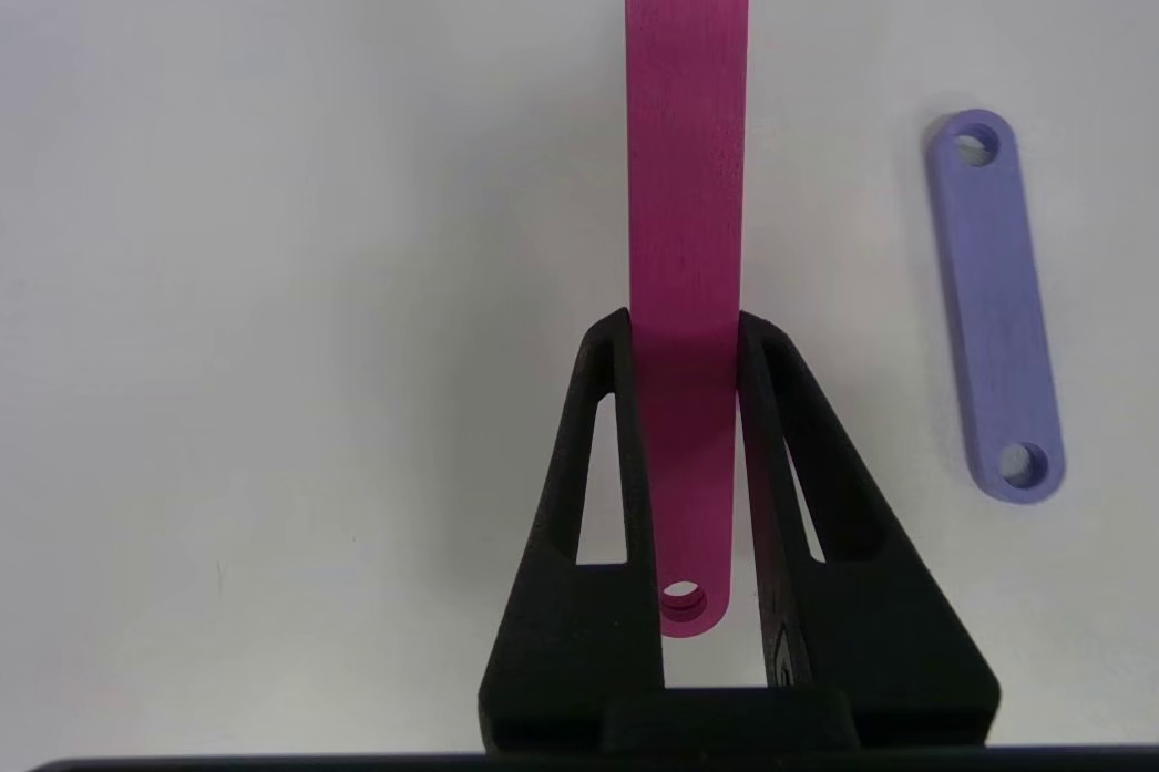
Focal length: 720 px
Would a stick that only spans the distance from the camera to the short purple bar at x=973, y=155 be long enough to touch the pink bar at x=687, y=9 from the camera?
yes
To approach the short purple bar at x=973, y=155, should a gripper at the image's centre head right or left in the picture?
right
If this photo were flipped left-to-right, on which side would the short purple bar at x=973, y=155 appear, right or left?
left
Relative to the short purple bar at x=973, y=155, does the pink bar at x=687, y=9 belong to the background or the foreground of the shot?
the foreground
